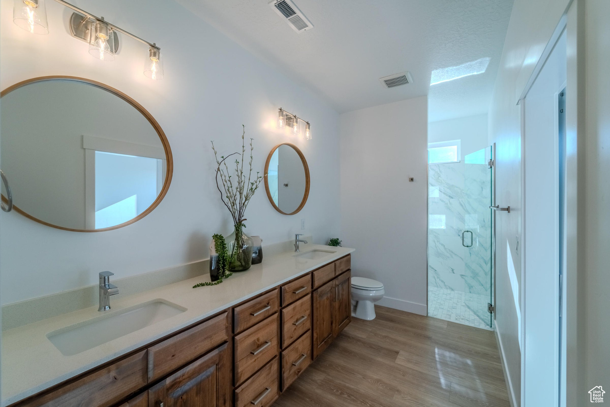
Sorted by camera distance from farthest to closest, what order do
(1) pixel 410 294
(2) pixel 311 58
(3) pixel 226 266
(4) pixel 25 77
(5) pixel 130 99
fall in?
(1) pixel 410 294, (2) pixel 311 58, (3) pixel 226 266, (5) pixel 130 99, (4) pixel 25 77

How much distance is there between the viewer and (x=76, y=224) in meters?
1.29

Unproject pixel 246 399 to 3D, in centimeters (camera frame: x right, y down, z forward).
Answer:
(-32, 107, 147)

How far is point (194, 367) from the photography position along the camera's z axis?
1.22m

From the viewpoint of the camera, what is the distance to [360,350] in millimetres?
2410

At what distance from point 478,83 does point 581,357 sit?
2.84 m

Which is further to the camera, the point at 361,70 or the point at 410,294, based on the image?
the point at 410,294

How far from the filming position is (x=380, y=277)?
11.1 feet

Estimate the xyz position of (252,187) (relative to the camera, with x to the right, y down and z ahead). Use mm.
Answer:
(-437, -129, 2252)

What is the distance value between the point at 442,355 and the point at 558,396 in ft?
3.59

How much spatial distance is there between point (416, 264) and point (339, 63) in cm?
232

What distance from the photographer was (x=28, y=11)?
3.66ft

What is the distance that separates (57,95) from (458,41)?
2583 mm

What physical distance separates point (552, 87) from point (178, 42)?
2.10 m

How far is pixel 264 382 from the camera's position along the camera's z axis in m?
1.61

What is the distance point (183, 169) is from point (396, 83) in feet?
7.36

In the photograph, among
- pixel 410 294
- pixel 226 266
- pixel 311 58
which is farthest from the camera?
pixel 410 294

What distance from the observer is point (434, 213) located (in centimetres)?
336

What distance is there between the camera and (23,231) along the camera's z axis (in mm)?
1161

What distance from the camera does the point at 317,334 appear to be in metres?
2.15

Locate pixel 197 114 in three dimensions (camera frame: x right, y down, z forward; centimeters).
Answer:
(-73, -61, 184)

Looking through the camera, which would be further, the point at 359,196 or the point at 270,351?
the point at 359,196

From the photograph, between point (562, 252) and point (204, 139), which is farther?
point (204, 139)
